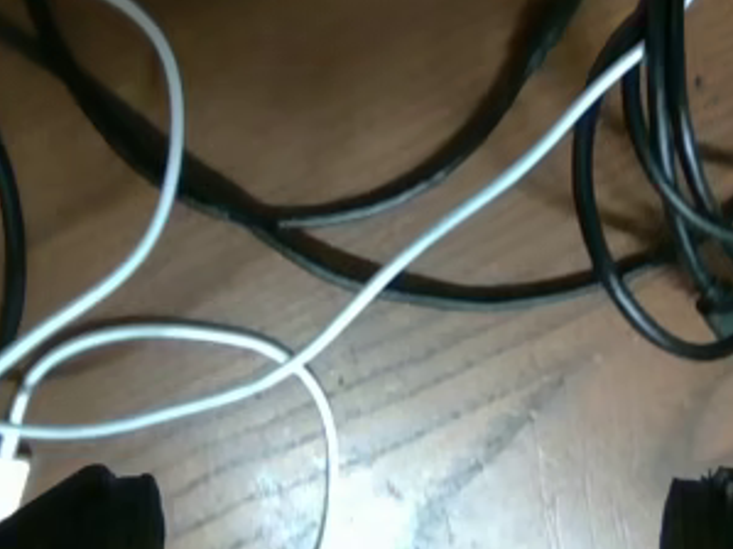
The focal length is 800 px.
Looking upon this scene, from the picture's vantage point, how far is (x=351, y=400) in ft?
0.743

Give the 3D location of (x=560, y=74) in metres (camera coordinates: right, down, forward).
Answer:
(0.055, -0.057, 0.220)

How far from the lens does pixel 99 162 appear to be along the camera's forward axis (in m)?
0.208

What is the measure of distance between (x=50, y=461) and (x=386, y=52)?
0.463 ft

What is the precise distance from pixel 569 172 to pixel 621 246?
0.027 metres

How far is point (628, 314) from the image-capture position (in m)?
0.217

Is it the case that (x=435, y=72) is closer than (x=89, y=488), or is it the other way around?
(x=89, y=488)

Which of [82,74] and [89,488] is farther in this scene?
[82,74]

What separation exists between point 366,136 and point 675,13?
8.4 cm

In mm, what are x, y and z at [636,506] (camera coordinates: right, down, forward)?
(83, 71, 243)

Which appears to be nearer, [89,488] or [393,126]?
[89,488]

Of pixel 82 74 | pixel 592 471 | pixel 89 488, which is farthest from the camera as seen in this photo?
pixel 592 471

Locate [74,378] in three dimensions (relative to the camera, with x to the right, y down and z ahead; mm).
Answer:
(-76, 27, 216)

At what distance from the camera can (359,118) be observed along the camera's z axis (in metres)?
0.215

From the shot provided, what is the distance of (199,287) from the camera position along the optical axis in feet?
0.710

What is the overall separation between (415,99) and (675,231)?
0.079 m

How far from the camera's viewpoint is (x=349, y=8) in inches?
8.27

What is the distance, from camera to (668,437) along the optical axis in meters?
0.241

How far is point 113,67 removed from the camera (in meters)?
0.205

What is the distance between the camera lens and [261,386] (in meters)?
0.221

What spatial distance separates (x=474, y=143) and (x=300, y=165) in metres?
0.048

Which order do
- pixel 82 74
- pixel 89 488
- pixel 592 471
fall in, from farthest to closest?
pixel 592 471
pixel 82 74
pixel 89 488

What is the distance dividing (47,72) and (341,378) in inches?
4.37
